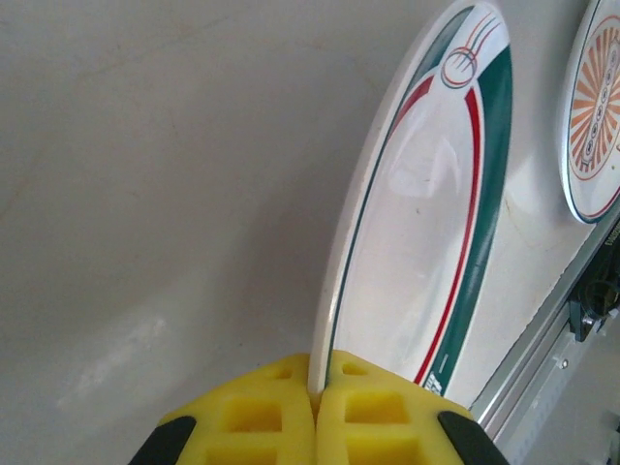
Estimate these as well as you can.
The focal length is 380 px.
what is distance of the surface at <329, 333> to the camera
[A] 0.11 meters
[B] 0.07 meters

B

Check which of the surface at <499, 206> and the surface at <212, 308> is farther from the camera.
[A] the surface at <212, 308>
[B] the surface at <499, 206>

B

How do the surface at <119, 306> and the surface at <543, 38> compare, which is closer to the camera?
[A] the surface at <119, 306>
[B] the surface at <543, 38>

A

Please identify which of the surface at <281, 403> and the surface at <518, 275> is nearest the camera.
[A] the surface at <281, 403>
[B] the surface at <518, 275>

A

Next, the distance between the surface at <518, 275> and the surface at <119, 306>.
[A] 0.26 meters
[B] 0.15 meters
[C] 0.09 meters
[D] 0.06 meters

A

